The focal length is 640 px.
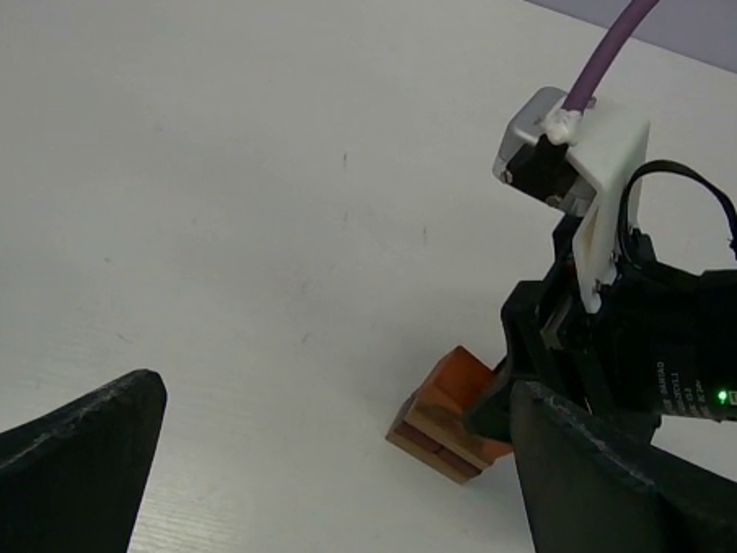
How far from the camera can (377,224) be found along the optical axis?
0.49 m

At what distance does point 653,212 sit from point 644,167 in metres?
0.37

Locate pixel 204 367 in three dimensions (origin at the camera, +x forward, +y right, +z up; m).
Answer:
(0.407, -0.105, -0.059)

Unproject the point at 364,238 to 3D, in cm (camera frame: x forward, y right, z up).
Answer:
(48.5, -0.3, 2.8)

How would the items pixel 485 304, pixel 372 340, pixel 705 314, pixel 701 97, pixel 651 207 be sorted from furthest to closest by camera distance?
pixel 701 97 > pixel 651 207 > pixel 485 304 > pixel 372 340 > pixel 705 314

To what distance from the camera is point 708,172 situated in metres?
0.63

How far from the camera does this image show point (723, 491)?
81 millimetres

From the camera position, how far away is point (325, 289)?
1.496 ft

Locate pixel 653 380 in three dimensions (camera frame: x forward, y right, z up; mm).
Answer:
(239, 107, -39)

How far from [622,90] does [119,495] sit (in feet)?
2.11

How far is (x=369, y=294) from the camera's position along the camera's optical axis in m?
0.46

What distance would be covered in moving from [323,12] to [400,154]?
0.16 metres

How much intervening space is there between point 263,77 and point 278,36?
48 mm

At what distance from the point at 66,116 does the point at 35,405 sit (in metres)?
0.21

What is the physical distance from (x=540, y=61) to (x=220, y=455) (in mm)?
475

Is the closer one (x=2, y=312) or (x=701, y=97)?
(x=2, y=312)

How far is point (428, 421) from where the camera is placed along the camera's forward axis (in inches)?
14.56

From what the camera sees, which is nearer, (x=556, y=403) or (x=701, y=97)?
(x=556, y=403)

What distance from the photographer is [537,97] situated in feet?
0.80

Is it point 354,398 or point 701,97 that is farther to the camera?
point 701,97

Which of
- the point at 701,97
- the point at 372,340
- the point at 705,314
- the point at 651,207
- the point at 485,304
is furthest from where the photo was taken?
the point at 701,97

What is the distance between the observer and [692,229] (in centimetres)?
58.6

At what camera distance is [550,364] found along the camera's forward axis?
0.25 m
